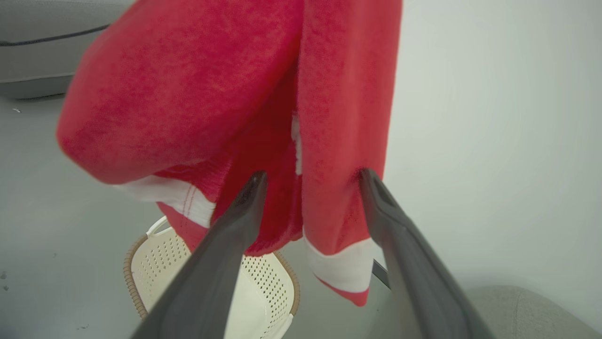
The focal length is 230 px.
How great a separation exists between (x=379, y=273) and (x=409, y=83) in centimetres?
46.3

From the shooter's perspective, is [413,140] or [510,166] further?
[413,140]

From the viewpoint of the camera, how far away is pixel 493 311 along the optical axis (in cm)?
44.4

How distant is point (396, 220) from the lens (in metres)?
0.075

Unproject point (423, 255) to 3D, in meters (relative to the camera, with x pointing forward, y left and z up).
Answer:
(0.064, -0.034, -0.025)

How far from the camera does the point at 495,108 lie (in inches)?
14.32

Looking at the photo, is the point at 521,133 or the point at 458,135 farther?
the point at 458,135

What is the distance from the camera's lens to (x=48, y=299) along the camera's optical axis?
0.346 metres

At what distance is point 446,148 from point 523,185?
128mm

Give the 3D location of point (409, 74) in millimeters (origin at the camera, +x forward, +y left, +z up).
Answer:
(436, -203, 175)

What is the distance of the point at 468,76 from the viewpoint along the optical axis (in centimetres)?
37.6

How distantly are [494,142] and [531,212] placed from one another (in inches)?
5.06

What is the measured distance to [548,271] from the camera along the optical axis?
1.202 feet

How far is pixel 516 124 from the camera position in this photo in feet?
1.153

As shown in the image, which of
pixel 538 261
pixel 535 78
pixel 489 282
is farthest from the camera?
pixel 489 282

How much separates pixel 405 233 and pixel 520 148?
425mm

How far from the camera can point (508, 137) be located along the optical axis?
362mm

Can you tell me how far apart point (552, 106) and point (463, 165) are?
147 millimetres

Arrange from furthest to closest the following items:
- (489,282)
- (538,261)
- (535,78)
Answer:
(489,282) > (538,261) > (535,78)

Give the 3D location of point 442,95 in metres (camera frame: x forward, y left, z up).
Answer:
(0.410, -0.250, 0.127)

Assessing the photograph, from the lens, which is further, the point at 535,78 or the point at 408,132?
the point at 408,132

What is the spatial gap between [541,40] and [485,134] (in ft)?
0.480

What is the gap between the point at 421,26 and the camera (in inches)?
15.73
